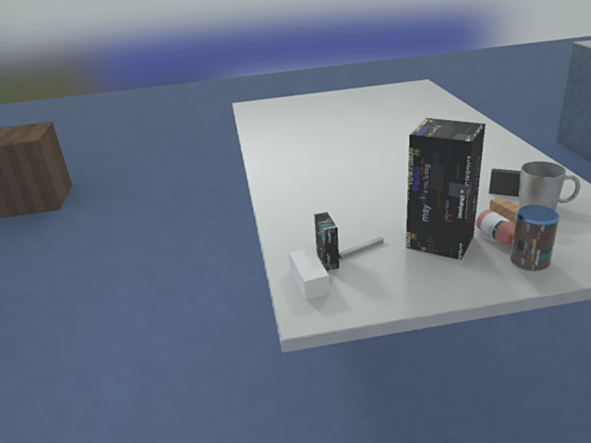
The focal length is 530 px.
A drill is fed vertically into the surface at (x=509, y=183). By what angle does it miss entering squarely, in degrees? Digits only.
90
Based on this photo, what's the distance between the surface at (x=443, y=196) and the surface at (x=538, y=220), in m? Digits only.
0.174
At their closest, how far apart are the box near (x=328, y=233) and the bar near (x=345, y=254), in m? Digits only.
0.010
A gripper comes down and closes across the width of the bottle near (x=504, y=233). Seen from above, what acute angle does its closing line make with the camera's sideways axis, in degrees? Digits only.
21
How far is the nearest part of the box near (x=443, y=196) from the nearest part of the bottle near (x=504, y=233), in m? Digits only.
0.015
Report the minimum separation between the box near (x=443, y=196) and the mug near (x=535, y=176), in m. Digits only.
0.158
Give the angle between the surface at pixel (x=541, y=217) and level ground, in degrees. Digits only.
1
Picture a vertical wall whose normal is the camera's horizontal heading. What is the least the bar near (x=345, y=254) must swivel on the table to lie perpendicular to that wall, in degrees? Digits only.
63
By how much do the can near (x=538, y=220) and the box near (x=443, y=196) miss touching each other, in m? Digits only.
0.084
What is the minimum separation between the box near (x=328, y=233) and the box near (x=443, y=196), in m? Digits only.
0.155
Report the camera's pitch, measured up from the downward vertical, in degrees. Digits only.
61
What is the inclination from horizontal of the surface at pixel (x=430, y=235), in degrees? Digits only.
90
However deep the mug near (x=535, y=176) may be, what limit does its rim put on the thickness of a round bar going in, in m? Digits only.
0.089
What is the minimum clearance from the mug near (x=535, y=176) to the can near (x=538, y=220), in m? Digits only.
0.147
